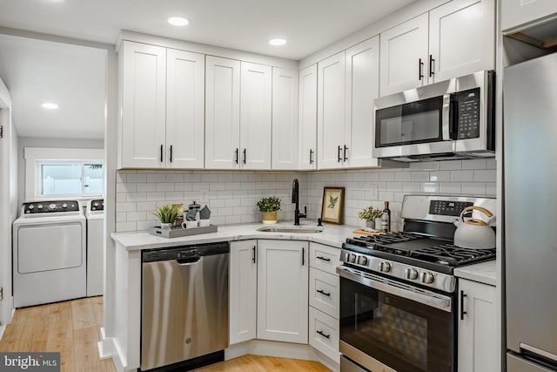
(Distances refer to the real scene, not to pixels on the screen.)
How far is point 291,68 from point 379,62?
1025mm

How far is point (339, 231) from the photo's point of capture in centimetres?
296

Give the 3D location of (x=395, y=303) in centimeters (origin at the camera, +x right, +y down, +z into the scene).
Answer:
(61, 61, 199)

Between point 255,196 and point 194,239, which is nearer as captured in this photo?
point 194,239

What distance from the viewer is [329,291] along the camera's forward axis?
101 inches

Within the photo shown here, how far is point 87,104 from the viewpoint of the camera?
4.10 meters

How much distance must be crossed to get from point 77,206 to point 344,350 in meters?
3.75

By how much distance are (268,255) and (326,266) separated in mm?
458

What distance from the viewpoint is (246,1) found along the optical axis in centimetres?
227

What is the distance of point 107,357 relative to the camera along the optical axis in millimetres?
2854

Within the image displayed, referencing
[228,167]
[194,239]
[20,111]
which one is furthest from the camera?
[20,111]

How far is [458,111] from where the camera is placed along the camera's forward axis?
1.99 meters

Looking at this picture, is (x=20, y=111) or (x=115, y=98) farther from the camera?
(x=20, y=111)

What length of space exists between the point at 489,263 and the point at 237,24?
2.13m

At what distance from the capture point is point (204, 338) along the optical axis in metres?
2.66

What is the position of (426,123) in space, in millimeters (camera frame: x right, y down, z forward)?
(847, -358, 2178)

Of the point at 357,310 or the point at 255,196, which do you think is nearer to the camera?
the point at 357,310

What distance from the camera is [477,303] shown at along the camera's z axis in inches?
65.5

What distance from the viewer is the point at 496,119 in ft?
5.26

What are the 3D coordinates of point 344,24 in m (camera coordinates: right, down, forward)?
(0.46, -1.12, 2.65)

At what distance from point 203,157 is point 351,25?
4.77ft

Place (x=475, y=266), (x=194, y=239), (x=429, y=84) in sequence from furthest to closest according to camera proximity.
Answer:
(x=194, y=239)
(x=429, y=84)
(x=475, y=266)

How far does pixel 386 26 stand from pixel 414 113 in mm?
674
